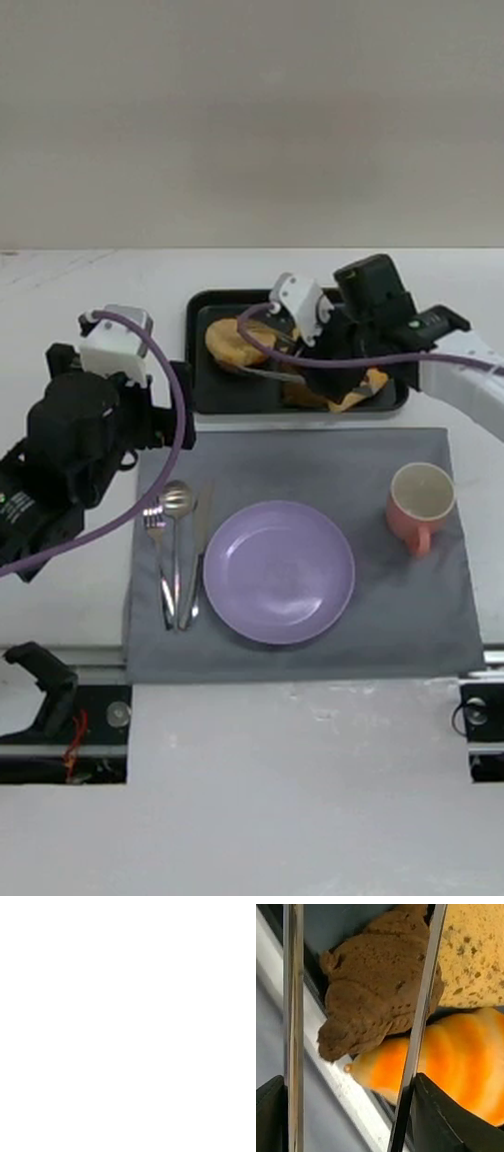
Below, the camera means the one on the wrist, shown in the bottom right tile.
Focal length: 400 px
Figure out the length of the brown cake chunk at pixel [372, 989]. (Unit: centimetres) No need to be exact. Number only.
8
How much distance lies between the brown cake chunk at pixel [372, 989] and the orange croissant at pixel [472, 1064], point to point? (Unit: centimetres) No need to be exact. Number only.
8
